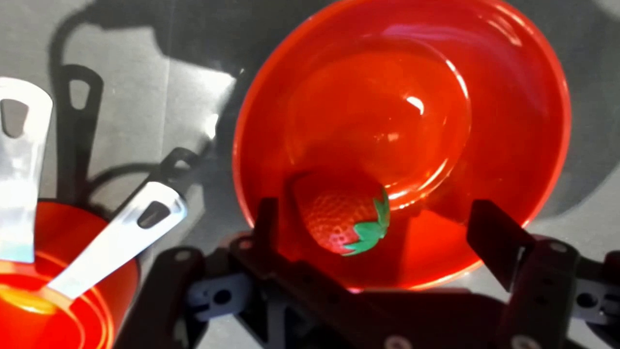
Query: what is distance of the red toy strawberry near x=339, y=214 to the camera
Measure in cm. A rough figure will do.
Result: 17 cm
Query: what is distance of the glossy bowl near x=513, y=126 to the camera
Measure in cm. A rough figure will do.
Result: 17 cm
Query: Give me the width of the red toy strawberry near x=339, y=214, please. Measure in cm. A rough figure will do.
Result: 5 cm
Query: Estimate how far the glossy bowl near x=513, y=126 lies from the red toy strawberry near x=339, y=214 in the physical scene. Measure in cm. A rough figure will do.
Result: 9 cm
